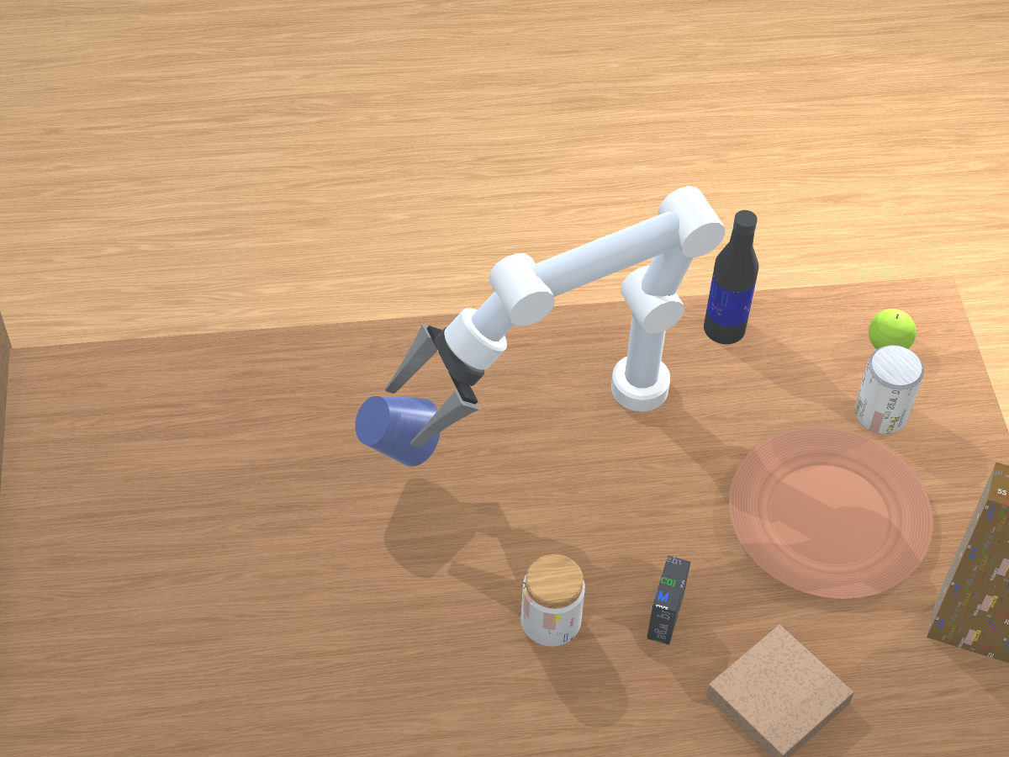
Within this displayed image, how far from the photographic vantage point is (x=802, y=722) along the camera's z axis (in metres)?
2.092

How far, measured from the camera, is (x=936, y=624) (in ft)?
7.123

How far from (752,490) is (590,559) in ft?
0.790

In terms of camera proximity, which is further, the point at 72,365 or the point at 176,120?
the point at 176,120

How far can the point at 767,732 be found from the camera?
2.083m

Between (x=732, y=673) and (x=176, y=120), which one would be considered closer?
(x=732, y=673)

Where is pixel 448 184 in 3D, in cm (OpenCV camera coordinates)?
(-11.4, -39.5, 356.6)

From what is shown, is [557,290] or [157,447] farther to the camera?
[157,447]

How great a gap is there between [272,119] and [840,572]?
73.59 inches

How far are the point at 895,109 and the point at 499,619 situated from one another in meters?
1.948

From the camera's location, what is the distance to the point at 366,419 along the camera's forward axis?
2.230 meters

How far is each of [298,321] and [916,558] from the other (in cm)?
146.8

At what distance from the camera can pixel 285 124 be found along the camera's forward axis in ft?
12.010

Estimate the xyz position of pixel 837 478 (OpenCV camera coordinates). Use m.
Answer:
(0.445, 0.133, 2.340)

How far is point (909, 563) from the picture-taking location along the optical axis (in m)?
2.251

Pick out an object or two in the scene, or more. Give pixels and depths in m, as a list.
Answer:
- cup [396,427]: 2.206 m
- plate [831,512]: 2.306 m

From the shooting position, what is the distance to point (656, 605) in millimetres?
2125

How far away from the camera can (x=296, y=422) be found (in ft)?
7.809
